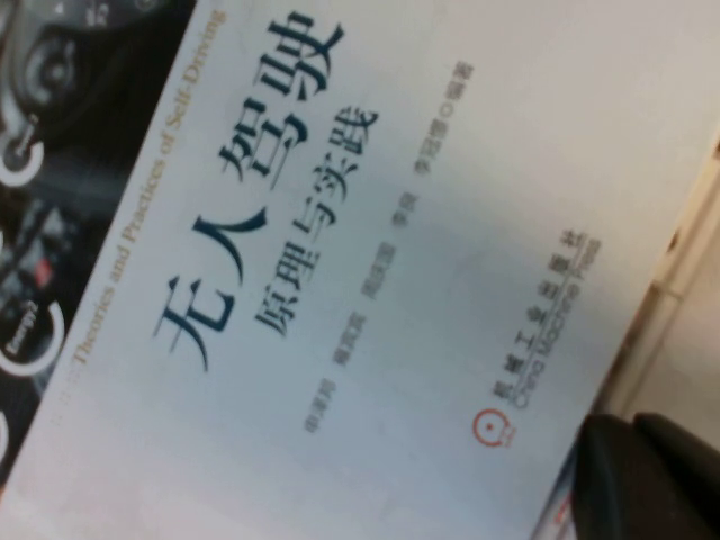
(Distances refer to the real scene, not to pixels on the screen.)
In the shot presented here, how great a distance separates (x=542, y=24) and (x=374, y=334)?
0.205 feet

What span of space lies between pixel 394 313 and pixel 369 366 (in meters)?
0.011

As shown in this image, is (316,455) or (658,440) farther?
(316,455)

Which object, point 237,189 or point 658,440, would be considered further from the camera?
point 237,189

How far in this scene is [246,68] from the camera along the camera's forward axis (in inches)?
5.42

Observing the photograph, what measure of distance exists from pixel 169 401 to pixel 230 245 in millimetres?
34

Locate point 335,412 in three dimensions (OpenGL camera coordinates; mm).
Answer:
(-4, -24, -128)

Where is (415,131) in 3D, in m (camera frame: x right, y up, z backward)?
(0.011, 0.028, -0.126)

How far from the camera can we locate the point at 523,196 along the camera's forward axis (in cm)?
12.0

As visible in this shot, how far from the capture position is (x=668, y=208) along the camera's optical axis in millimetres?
114

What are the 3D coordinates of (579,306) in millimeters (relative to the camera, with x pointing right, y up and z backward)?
(38, -4, -117)

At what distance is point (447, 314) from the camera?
0.123m

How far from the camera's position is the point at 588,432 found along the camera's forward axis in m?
0.112

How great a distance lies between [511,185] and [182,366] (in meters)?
0.073

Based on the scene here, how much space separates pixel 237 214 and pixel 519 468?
0.234 feet

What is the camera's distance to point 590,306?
116mm

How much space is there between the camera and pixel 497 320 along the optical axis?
4.73 inches

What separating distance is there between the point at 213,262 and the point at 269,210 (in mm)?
16

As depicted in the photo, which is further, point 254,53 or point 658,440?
point 254,53

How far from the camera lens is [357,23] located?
0.130m

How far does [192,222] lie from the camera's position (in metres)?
0.140
